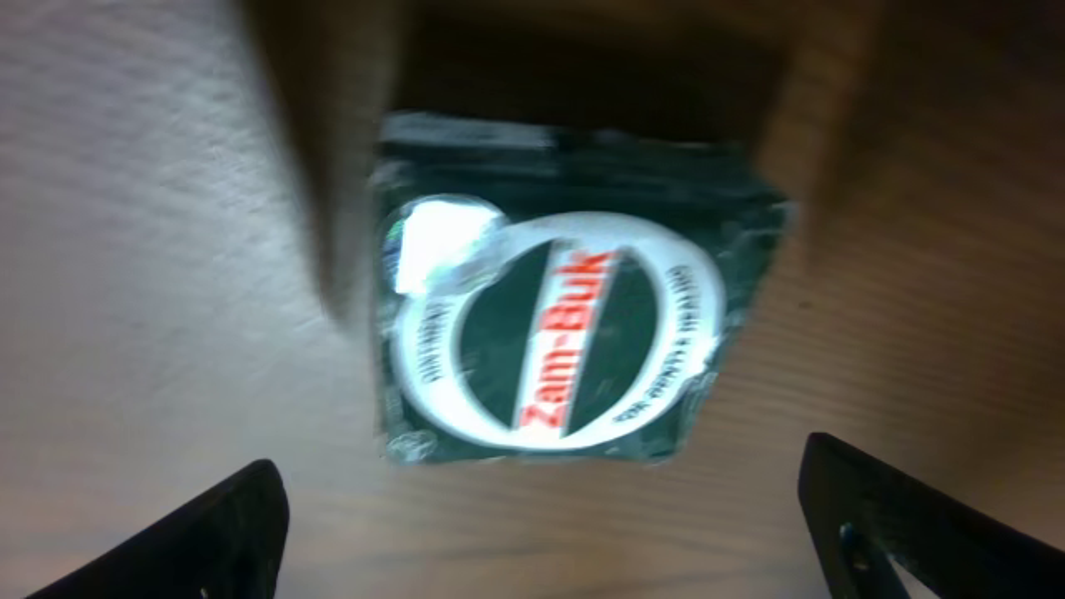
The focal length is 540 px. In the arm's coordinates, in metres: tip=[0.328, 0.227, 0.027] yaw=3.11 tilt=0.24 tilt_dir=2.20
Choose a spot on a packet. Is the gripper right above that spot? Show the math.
Packet: at (558, 340)
Going straight down, the gripper lands at: (519, 451)
Gap right in the image ≈ 0.006 m
Gap up in the image ≈ 0.027 m
Image right, in the arm's axes = (cos(yaw), sin(yaw)) = (cos(3.11), sin(3.11)) = (-1.000, 0.032)
Image up, in the arm's axes = (-sin(yaw), cos(yaw)) = (-0.032, -1.000)
Move = gap right × image right + gap up × image up = 0.006 × (-1.000, 0.032) + 0.027 × (-0.032, -1.000) = (-0.007, -0.027) m
Goal = tip + move = (0.328, 0.227) + (-0.007, -0.027) = (0.321, 0.200) m
Length of the move = √((-0.007)² + (-0.027)²) = 0.028 m
Lined up (within 0.02 m)? 0.028 ≥ 0.02, so no
